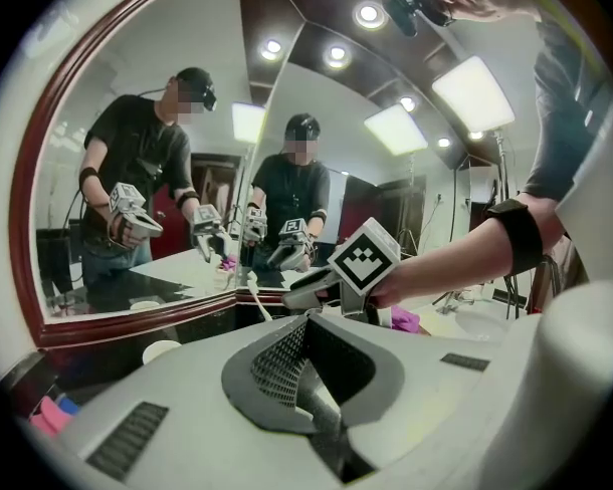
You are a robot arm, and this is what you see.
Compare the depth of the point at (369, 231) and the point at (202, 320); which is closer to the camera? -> The point at (369, 231).
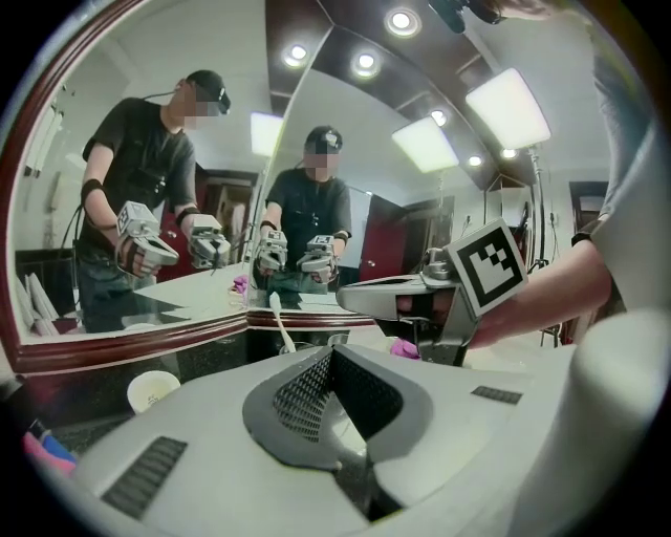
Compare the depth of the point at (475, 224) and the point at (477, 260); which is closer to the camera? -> The point at (477, 260).
